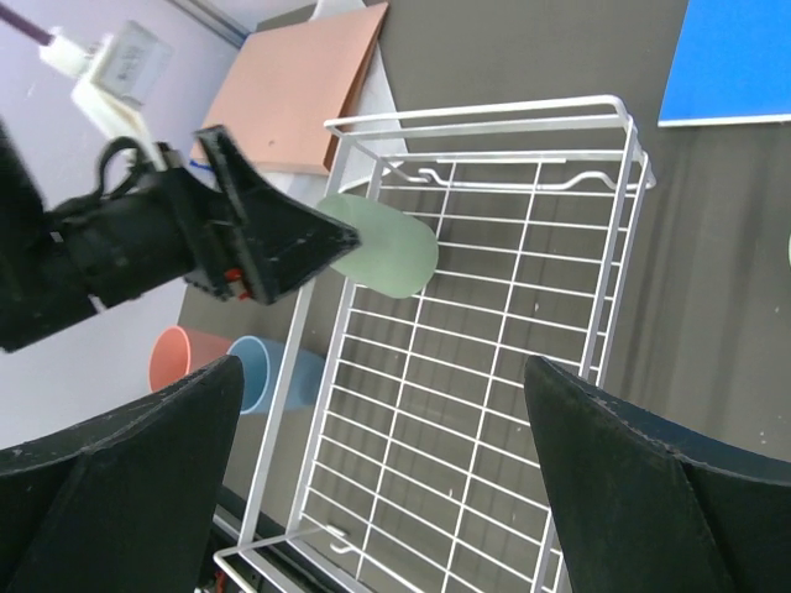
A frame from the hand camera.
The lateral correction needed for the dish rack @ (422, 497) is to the right.
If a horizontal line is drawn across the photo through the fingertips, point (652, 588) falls below it.
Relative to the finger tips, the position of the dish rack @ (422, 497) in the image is lower.
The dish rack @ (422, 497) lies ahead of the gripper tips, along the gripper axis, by 7.0 centimetres.
